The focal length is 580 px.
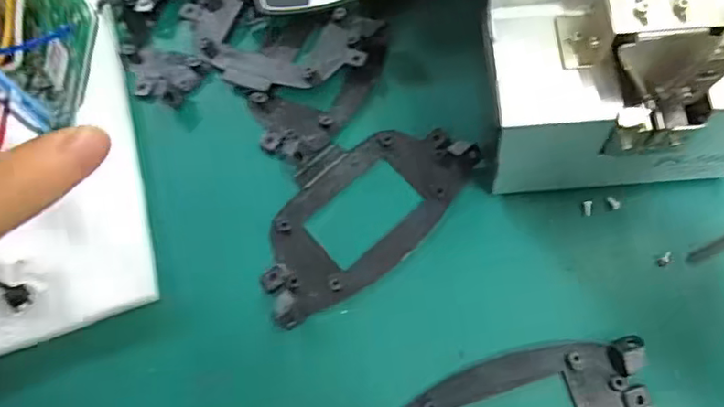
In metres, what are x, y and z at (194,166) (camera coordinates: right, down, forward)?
(-0.087, -0.021, 0.323)

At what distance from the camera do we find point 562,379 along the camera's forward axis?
25.7 cm

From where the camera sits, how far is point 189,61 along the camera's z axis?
0.344m

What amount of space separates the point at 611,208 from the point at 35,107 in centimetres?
24.4

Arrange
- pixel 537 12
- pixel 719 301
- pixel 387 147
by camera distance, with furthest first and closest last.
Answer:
pixel 387 147 > pixel 719 301 > pixel 537 12

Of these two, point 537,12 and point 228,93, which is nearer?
point 537,12

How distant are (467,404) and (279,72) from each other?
202 millimetres

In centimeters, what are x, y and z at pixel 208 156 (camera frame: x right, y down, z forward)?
(-8.1, -2.6, 32.4)

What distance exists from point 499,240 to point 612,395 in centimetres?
8.8

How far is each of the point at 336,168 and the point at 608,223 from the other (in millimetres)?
142

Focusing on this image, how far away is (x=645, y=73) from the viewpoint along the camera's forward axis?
20.6 cm

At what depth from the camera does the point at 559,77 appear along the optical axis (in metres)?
0.219

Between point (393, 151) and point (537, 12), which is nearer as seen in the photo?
point (537, 12)

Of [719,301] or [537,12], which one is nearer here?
[537,12]

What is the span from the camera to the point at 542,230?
0.935ft

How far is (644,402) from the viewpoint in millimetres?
245

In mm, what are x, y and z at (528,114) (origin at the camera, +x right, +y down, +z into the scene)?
(66, -35, 219)

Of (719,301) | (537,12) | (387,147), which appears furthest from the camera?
(387,147)

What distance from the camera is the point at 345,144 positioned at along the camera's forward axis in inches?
12.24

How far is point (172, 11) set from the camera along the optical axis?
359 mm

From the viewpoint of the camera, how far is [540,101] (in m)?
0.219

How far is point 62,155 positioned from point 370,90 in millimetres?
165

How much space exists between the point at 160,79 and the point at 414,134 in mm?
148
